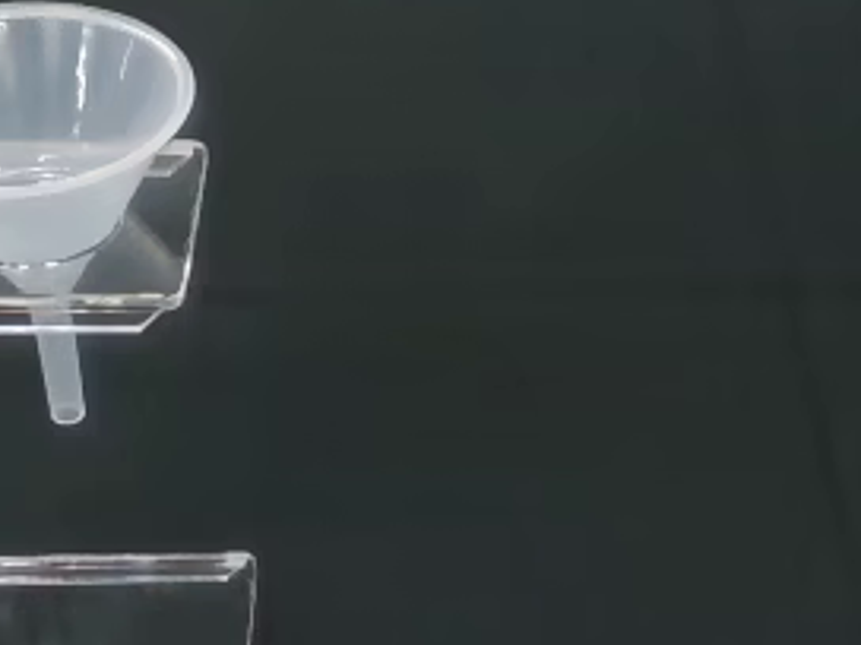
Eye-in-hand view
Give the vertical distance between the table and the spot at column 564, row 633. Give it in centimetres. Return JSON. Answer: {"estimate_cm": 0.0}
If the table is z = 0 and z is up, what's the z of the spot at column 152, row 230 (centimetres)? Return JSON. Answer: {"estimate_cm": 18.7}
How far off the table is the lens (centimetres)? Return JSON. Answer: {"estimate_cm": 49.8}
